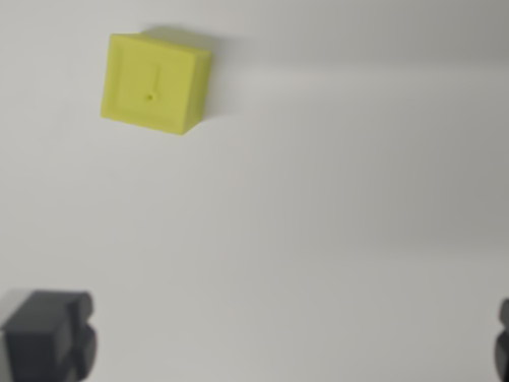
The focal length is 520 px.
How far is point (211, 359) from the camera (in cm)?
43.6
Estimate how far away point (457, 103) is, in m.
0.385
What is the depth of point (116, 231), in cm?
41.1
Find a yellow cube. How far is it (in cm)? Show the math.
Pixel: (155, 79)
Opposite edges: (107, 75), (205, 91)
Size in the image = sqrt((205 - 107)^2 + (91 - 75)^2) = 99 px
True size: about 6.6 cm
Depth = focal length * true size / size in the image = 520 * 6.6 / 99 = 34.7 cm
